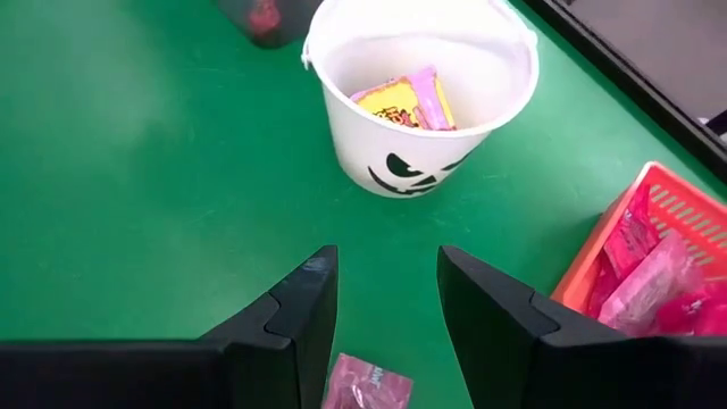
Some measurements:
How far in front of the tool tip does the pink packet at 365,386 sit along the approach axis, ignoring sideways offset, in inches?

Around 4 inches forward.

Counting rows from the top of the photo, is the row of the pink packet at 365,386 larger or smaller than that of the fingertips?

The row number is larger for the pink packet at 365,386.

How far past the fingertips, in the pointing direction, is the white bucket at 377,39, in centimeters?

23 centimeters from the fingertips.

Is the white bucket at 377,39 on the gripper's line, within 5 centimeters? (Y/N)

N.

